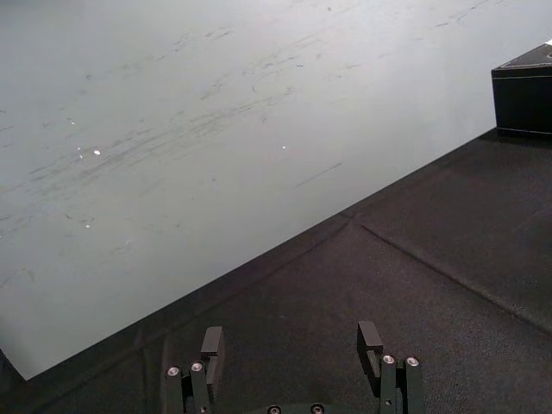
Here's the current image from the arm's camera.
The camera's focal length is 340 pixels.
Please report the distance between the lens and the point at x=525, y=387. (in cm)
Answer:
About 21.7 centimeters.
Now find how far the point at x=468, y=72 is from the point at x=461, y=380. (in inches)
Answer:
About 27.7 inches.
